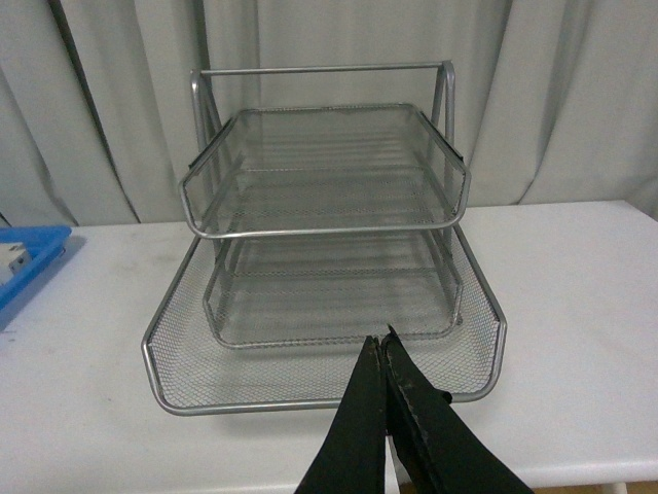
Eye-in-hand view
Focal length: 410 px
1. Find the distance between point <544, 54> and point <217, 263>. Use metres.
A straight line from point <544, 54> to point <217, 263> would be 0.527m long.
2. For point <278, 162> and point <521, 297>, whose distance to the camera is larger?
Of point <278, 162> and point <521, 297>, the camera is farther from point <278, 162>.
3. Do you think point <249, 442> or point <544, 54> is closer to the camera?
Between point <249, 442> and point <544, 54>, the lens is nearest to point <249, 442>.
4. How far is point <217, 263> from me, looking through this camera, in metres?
The scene depth at point <217, 263> is 0.488m.
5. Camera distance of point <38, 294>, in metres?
The camera is separated from point <38, 294> by 0.570m.
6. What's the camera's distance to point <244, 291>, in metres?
The estimated depth of point <244, 291> from the camera is 0.550m.
